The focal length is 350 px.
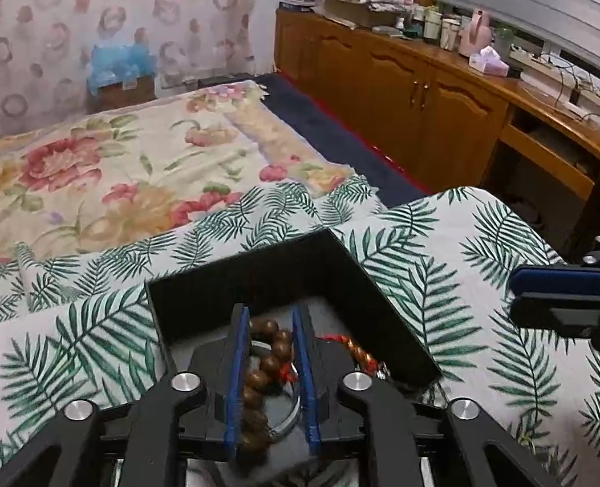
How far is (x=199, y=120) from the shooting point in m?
1.064

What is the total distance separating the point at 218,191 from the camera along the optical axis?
31.21 inches

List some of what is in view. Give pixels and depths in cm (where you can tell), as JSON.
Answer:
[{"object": "brown wooden bead bracelet", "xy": [268, 352]}, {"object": "black open box", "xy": [357, 297], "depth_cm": 22.7}, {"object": "fern-print cloth", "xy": [72, 352], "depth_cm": 20.3}, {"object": "pale bangle", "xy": [292, 416]}, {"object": "floral bedspread", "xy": [100, 170], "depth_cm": 82.4}]

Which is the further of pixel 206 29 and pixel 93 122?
pixel 206 29

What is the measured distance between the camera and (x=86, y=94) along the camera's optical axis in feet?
4.959

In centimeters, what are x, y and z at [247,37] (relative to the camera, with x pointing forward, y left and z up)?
(182.0, 29.6, 122.5)

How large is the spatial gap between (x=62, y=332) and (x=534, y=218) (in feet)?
5.570

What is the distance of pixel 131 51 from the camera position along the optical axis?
1489mm

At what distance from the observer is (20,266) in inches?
18.70

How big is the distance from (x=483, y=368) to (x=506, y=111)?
1146mm

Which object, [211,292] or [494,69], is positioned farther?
[494,69]

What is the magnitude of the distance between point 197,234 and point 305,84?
1551 millimetres

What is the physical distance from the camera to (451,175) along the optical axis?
52.58 inches

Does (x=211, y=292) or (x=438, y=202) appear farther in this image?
(x=438, y=202)

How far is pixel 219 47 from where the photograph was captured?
1.768 m

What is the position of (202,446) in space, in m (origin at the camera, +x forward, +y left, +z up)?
(0.066, 0.020, -0.045)

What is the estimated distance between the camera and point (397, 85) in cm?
139.1

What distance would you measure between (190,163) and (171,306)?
0.752 m
